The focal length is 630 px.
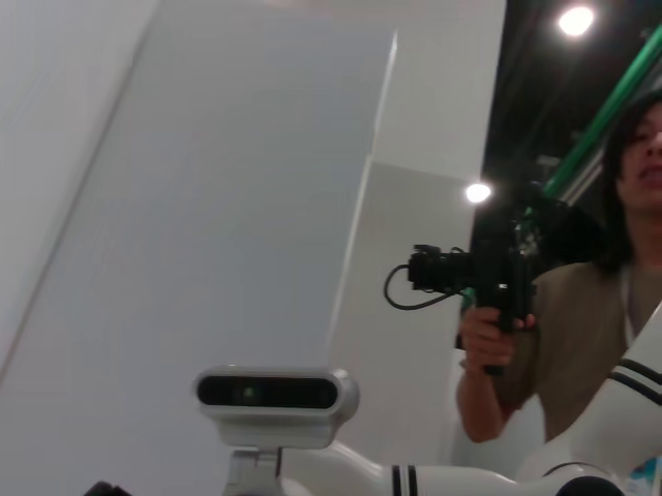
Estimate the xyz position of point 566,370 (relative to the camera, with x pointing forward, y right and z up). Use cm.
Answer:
(103.9, 39.6, -19.6)

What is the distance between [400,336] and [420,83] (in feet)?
2.440

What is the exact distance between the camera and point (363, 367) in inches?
60.49

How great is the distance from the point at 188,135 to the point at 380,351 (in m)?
0.870

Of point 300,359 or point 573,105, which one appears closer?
point 300,359

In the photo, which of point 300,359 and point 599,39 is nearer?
point 300,359

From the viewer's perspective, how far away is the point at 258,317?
2.499 feet

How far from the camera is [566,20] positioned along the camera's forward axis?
3520 mm

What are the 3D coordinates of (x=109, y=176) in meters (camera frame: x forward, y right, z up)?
(0.827, -0.280, 0.098)

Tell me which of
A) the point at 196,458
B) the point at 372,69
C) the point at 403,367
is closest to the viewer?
the point at 196,458

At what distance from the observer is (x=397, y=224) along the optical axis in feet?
5.464

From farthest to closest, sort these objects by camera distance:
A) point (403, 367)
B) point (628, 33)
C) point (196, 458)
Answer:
1. point (628, 33)
2. point (403, 367)
3. point (196, 458)

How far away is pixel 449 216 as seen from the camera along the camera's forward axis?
5.528ft

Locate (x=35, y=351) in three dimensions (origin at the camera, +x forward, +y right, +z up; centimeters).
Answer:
(74.6, -33.8, -11.9)

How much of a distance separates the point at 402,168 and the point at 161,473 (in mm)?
1183

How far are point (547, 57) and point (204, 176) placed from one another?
11.239ft

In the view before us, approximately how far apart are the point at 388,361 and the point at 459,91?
0.814 m

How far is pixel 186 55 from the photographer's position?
898 mm

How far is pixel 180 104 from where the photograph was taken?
86.9cm

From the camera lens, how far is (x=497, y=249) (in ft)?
2.606

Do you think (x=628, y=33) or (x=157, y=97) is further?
(x=628, y=33)

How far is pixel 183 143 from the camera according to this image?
0.847 meters

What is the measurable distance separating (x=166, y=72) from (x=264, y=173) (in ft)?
0.690
